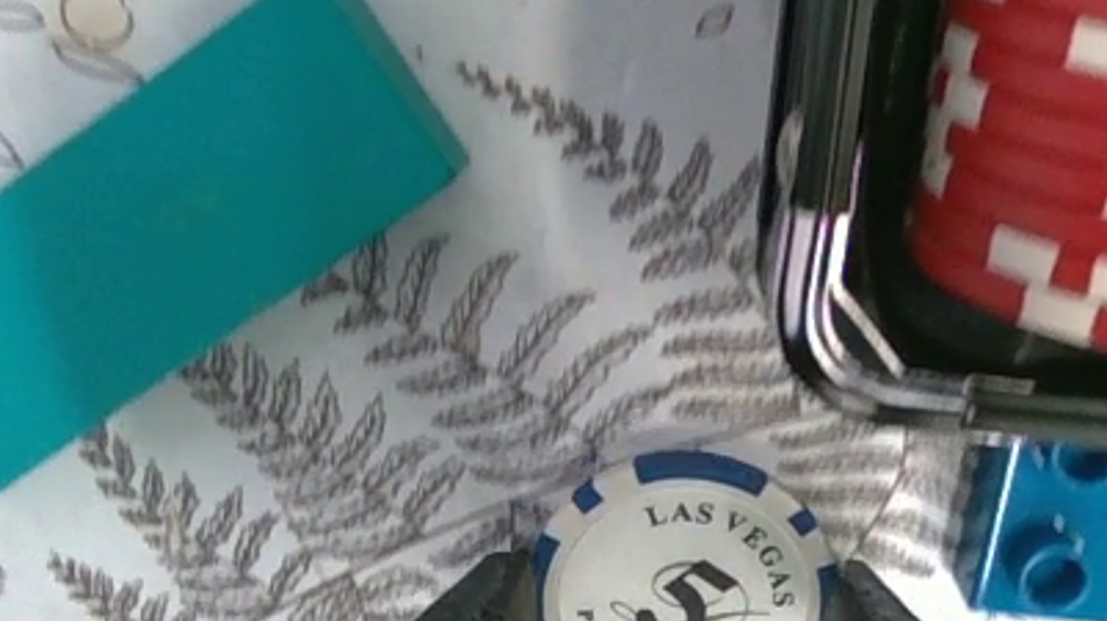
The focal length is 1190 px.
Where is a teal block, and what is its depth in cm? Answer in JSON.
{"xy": [269, 155], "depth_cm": 12.0}
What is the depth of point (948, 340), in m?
0.103
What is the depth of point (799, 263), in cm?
10.3
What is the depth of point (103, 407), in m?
0.129
